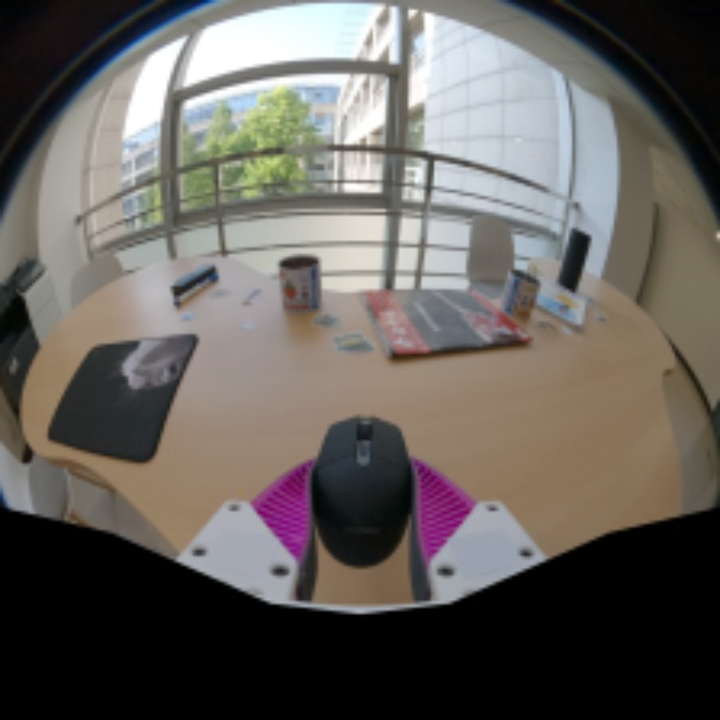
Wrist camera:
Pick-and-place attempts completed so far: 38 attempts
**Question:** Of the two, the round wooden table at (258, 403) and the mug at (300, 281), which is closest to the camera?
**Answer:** the round wooden table

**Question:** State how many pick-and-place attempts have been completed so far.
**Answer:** So far, 38 attempts have been completed.

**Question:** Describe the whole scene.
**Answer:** A gripper with magenta fingers holds a dark object above a wooden table in a bright room. On the table are a dark mat, two mugs, a red and grey magazine and some small items. Behind it, a large window with a metal railing looks out on trees and buildings.

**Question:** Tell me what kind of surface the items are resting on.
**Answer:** They are resting on a light wooden table.

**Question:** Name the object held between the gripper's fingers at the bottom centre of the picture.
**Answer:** It is a black computer mouse.

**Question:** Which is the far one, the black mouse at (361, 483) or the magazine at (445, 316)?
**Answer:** the magazine

